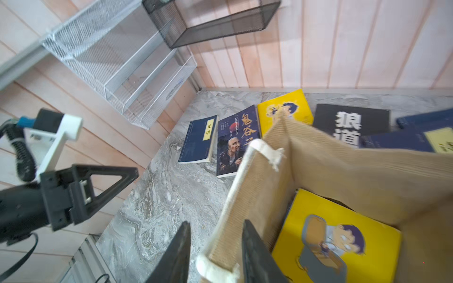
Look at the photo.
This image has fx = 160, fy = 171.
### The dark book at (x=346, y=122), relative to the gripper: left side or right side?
right

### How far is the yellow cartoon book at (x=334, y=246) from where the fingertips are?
28.4 centimeters

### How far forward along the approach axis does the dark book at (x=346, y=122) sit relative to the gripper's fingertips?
30.3 centimeters

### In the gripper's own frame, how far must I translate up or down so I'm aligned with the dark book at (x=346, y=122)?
4.9 centimeters down

